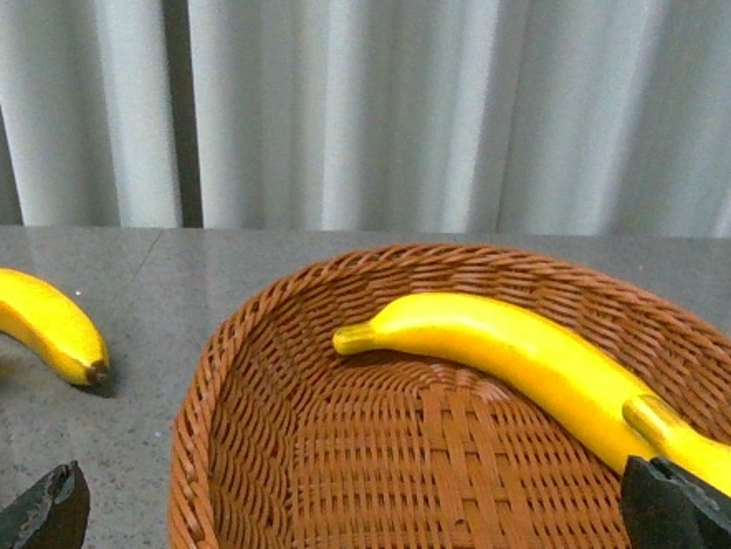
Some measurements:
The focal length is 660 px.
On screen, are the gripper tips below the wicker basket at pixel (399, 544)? no
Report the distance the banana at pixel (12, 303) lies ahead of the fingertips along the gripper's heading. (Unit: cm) approx. 29.7 centimetres
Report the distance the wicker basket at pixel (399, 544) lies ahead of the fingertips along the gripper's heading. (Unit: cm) approx. 12.0 centimetres
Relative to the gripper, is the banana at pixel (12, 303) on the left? yes
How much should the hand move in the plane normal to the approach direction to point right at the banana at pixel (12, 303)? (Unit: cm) left 18.1 centimetres / down 12.7 centimetres
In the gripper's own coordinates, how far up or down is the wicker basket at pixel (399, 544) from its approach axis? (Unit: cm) down 14.9 centimetres
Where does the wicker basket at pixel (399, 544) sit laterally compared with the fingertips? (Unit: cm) right 4.2 centimetres
